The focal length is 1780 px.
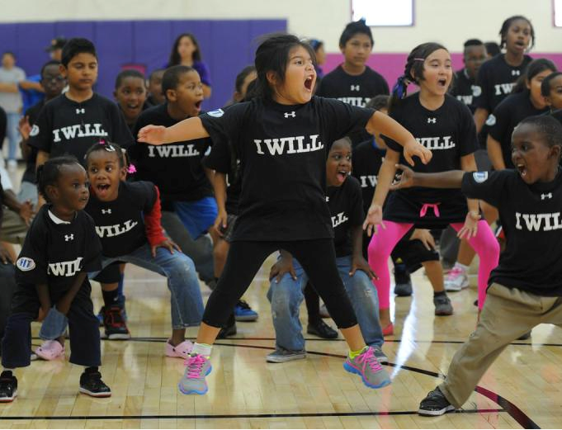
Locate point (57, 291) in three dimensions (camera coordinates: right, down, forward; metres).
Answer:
(-1.05, 0.36, 8.37)

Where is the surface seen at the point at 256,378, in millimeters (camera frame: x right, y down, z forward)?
(-125, 828, 9008)

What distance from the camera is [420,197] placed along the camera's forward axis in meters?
10.6

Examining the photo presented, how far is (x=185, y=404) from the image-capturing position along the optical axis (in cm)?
815

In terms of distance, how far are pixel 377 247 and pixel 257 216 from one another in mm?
2838

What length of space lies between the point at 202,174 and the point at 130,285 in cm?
259

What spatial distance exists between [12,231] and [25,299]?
181 inches

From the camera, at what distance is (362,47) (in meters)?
13.7

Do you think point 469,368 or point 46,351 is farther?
point 46,351

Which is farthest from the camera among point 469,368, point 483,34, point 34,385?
point 483,34

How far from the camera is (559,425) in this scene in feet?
24.3

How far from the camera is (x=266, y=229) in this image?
7754mm

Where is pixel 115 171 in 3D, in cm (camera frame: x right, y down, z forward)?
(-91, -24, 982)

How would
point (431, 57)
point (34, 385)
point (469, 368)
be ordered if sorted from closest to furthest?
point (469, 368)
point (34, 385)
point (431, 57)

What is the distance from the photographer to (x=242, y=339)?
10687 mm

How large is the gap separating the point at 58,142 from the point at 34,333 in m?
1.19

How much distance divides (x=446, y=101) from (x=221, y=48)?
68.7 ft

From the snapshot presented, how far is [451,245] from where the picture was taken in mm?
14562

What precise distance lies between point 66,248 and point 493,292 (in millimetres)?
2055

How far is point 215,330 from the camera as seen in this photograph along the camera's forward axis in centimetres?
789

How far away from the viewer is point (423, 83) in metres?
10.6

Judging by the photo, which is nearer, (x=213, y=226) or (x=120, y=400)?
(x=120, y=400)
